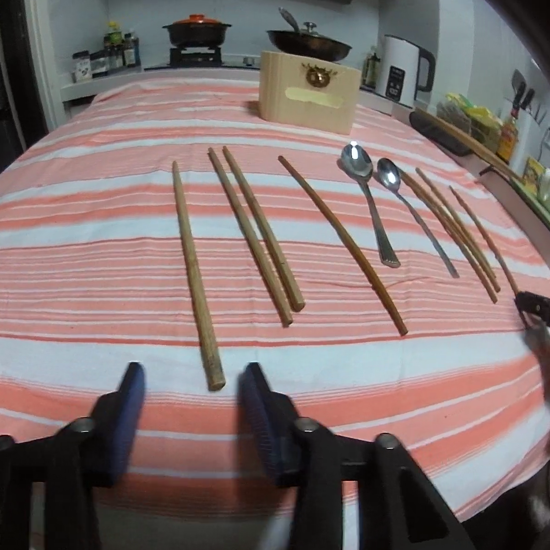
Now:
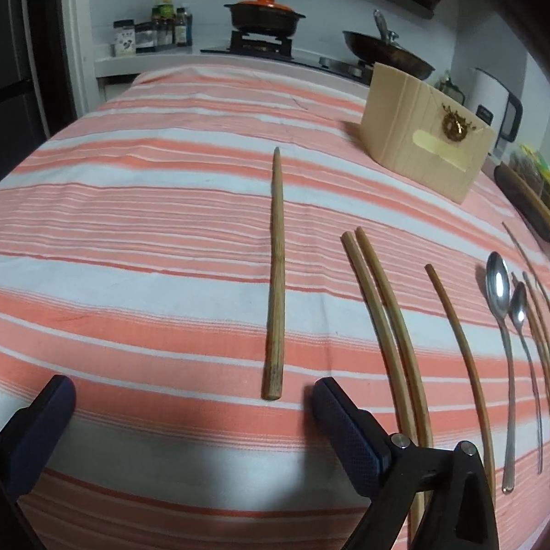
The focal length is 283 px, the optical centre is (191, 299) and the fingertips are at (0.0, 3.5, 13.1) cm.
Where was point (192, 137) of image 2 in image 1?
[128, 127]
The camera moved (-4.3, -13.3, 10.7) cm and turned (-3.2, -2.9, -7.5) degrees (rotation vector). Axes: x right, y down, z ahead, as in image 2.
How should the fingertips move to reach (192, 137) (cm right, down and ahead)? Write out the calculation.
Match in image 1: (128, 127)
Lens distortion: too large to triangulate
Depth: about 24.6 cm
Right of the camera: about 0.1 cm
Down from the camera: about -16.0 cm
Offset = (right, down, depth) - fingertips = (0.1, -16.0, 24.6) - (0.0, 3.5, 13.1) = (0.1, -19.5, 11.5) cm
Between the fingers? no
